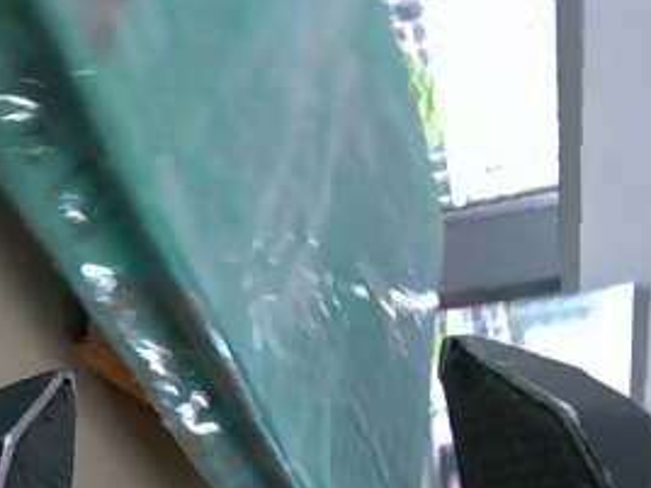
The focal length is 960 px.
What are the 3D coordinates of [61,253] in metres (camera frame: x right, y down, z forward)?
(-0.037, 0.001, 0.131)

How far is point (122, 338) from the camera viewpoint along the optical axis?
5.52 inches

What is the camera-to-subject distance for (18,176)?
0.125 meters

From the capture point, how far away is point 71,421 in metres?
0.096

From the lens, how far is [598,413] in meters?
0.079

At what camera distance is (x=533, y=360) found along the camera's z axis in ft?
0.305

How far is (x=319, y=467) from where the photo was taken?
18.1 centimetres

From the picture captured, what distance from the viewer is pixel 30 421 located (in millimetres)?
81

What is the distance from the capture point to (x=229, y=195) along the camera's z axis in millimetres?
159

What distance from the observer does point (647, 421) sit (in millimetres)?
79
